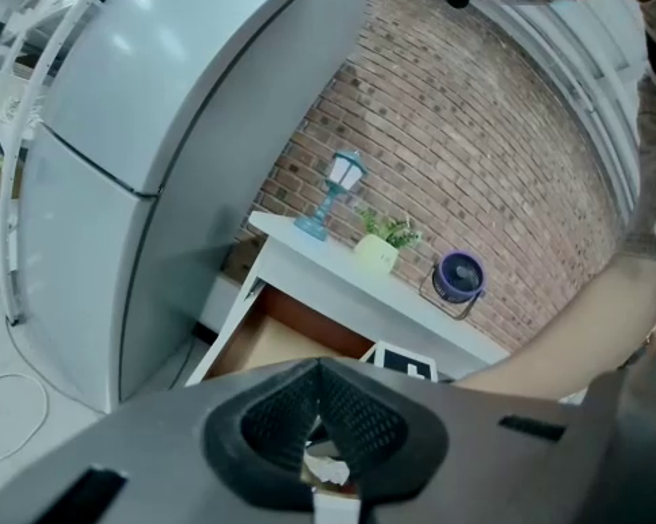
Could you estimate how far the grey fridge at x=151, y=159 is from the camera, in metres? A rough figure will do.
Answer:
It's 0.20 m away.
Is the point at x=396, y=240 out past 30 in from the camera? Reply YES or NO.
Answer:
NO
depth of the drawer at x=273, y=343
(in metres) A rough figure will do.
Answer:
Close to 0.39 m.
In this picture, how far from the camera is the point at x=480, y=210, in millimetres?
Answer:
Estimated at 843 mm.
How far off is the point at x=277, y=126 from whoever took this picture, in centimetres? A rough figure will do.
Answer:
Depth: 53 cm.
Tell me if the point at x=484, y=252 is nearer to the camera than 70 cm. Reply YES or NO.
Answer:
NO
